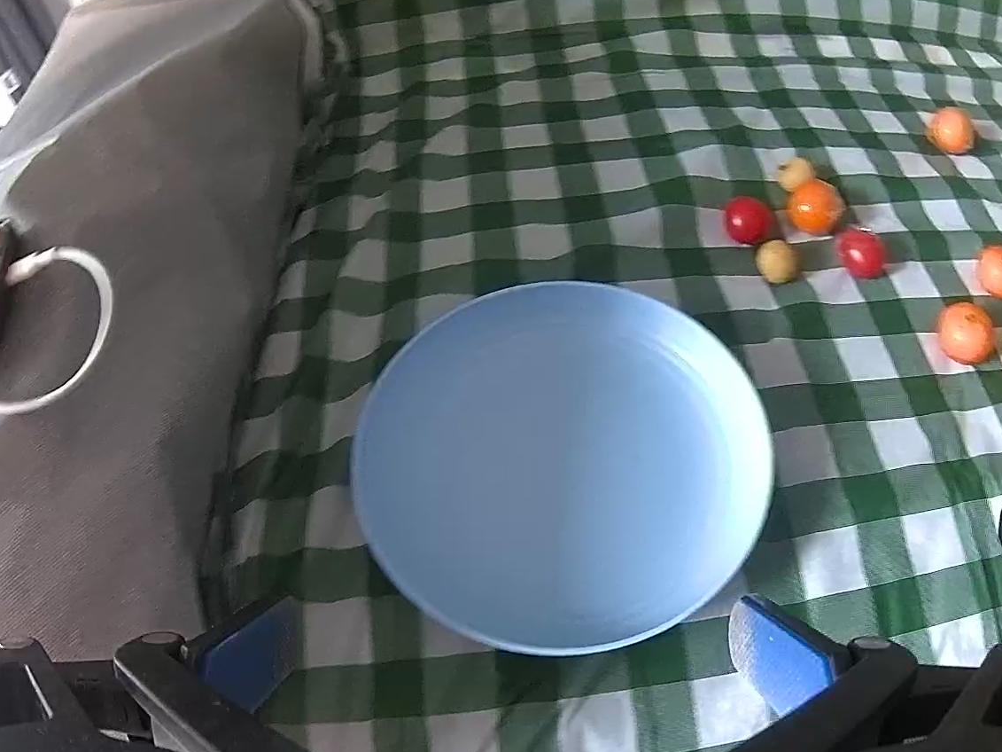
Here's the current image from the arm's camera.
Q: Of the two objects the light blue plate at (564, 458) and the orange fruit at (815, 206), which is shorter lengthwise in real life?
A: The orange fruit.
Q: As the camera sees it, how much left or right, up or down, and forward or back does the checked cloth at (574, 50) need to travel to get to the orange fruit at (815, 206)? No need to be exact.
A: Right: 14 centimetres / down: 18 centimetres / back: 12 centimetres.
Q: Versus the checked cloth at (574, 50), is the light blue plate at (564, 458) closer or farther in camera depth?
A: Closer.
Q: With respect to the light blue plate at (564, 458), is the orange fruit at (815, 206) on the right or the left as seen in the photo?
A: Right.
Q: Which direction on screen, down or up, brings the light blue plate at (564, 458) to the orange fruit at (815, 206)?
A: Up.
